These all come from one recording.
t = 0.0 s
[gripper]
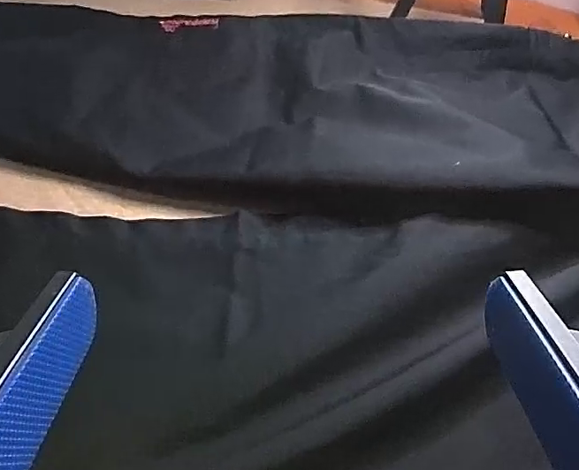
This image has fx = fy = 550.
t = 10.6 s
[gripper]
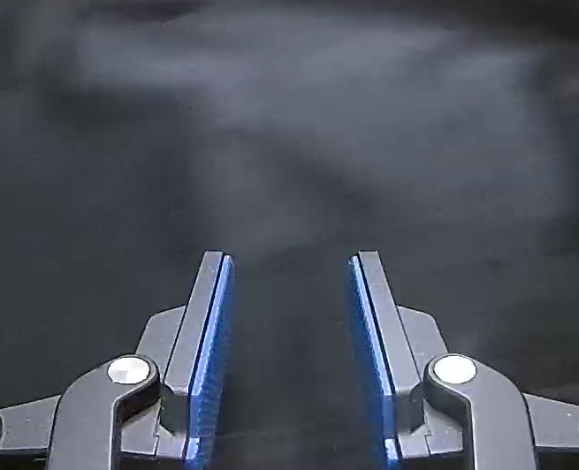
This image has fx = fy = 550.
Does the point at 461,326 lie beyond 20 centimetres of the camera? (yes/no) no
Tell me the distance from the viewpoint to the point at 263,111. 16.9 centimetres
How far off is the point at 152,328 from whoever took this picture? 8.9 centimetres
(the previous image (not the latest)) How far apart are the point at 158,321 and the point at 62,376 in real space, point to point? 12.8 centimetres
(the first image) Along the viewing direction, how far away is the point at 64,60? 31.6 centimetres
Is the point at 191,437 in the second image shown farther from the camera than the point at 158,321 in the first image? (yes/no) no
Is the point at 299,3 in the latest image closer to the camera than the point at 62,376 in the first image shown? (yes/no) no
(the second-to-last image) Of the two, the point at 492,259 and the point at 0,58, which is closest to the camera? the point at 492,259
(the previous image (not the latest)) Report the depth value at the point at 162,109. 29.7 centimetres
